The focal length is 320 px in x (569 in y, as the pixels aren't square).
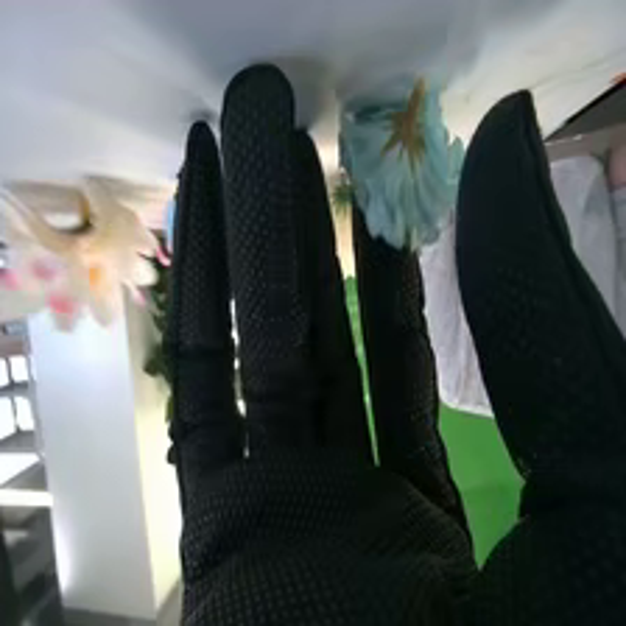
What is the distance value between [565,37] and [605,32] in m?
0.016

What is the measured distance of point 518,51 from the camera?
4.39 inches

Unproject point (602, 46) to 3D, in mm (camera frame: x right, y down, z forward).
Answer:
(110, -57, 121)

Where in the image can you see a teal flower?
(403,169)

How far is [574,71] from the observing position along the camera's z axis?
0.136 metres

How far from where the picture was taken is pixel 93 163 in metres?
0.124

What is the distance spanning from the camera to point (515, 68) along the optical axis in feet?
0.400

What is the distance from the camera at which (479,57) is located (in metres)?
0.108

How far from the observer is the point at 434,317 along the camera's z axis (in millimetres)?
710

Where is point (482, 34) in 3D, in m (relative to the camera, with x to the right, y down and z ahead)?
(0.052, -0.049, 0.098)

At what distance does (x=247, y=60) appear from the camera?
80 millimetres

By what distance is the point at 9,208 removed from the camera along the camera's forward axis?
123 mm
